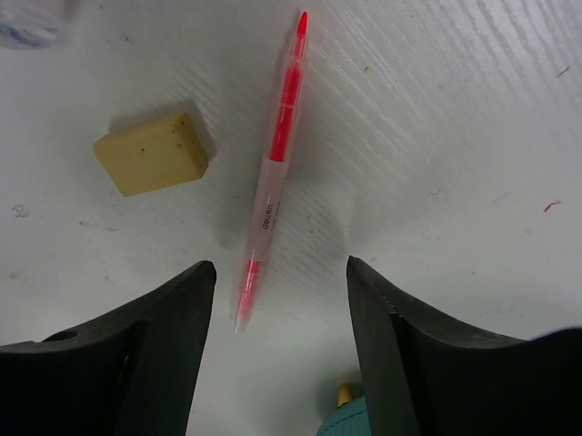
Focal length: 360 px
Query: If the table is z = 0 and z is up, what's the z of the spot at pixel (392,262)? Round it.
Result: 0 cm
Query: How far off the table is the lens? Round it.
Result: 12 cm
